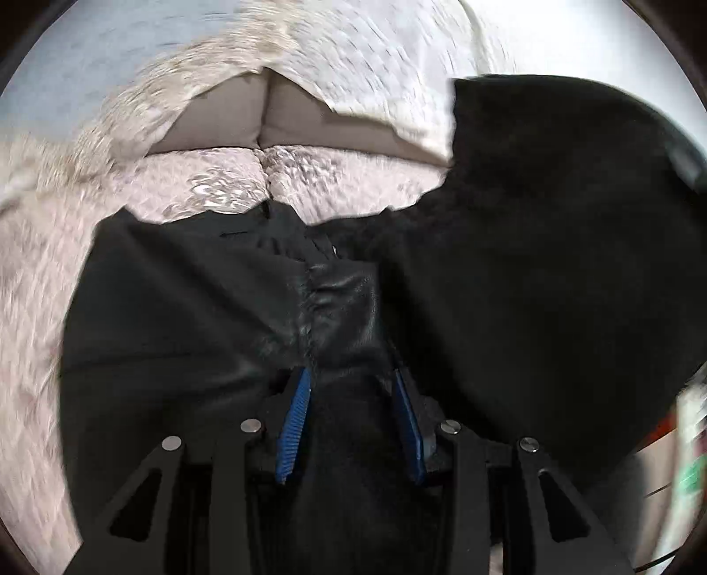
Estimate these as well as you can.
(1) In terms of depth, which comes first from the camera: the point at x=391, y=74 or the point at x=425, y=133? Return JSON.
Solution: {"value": "point at x=391, y=74"}
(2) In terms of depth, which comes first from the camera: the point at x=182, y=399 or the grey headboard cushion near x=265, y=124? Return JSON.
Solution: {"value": "point at x=182, y=399"}
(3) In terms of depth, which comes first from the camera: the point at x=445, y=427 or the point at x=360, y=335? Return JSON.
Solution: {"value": "point at x=445, y=427"}
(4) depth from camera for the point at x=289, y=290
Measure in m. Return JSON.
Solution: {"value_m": 0.143}
